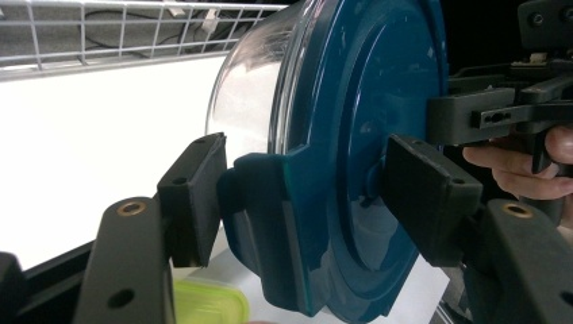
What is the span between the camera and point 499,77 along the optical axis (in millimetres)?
194

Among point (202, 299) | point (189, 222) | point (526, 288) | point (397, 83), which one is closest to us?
point (526, 288)

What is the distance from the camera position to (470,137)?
0.468 feet

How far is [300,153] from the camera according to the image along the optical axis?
76 mm

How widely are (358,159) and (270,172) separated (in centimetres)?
3.7

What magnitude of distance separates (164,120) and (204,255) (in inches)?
8.06

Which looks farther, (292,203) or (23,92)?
(23,92)

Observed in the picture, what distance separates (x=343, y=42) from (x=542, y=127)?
127mm

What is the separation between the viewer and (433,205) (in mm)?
76

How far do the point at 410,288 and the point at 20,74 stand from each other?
583 mm

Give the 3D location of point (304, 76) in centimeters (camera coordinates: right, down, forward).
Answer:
(0.6, -2.5, 8.5)

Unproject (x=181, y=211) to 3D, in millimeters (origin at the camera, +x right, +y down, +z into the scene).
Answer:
(-26, 12, 73)

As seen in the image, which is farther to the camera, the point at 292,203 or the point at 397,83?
the point at 397,83

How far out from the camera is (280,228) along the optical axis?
81 millimetres

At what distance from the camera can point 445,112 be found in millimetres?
139

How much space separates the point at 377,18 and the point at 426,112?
6.2 cm

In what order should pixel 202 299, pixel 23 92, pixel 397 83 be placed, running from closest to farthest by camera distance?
pixel 397 83, pixel 23 92, pixel 202 299

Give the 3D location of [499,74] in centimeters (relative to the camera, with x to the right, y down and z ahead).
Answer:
(14.7, -5.9, 19.9)

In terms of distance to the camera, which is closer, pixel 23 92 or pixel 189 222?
pixel 189 222

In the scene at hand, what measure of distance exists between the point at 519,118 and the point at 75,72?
274 mm

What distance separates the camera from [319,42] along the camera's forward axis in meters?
0.083

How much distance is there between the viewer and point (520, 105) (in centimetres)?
13.9

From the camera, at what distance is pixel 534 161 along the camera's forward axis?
16.9cm
